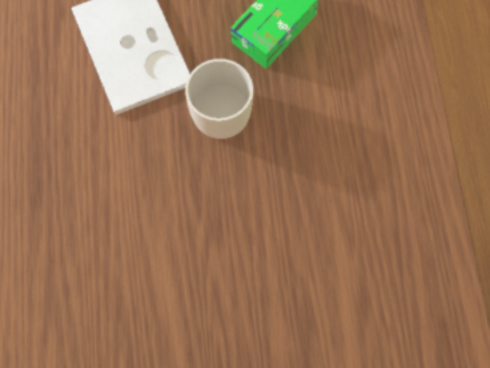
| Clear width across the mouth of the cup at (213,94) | 2.3in |
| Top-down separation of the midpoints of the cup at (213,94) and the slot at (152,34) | 4.2in |
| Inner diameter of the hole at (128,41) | 0.6in |
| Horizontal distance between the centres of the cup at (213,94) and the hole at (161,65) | 3.0in |
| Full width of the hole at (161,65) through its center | 1.3in |
